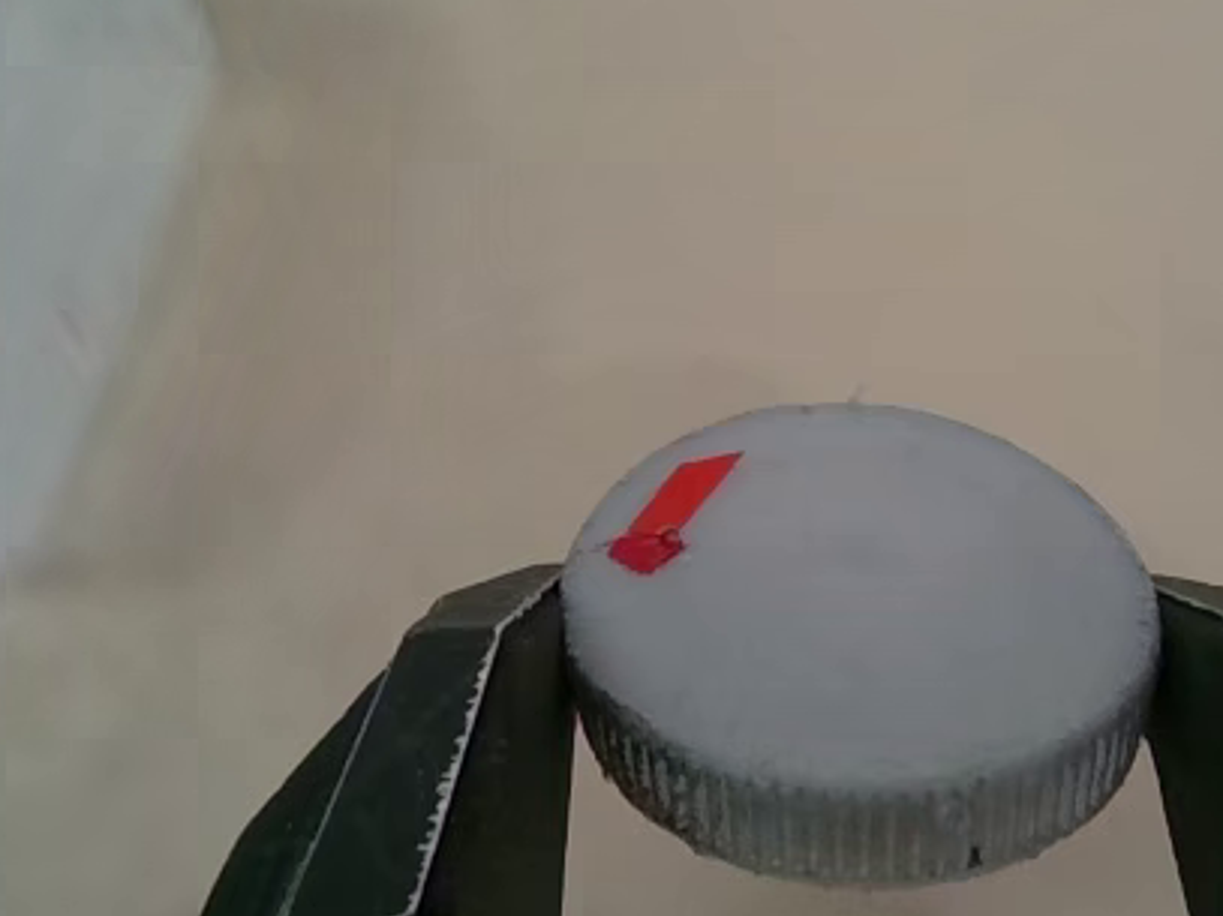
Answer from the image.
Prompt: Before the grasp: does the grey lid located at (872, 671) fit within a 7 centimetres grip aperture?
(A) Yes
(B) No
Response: A

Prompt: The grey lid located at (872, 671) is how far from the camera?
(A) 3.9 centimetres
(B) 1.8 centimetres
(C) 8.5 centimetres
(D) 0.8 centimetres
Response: C

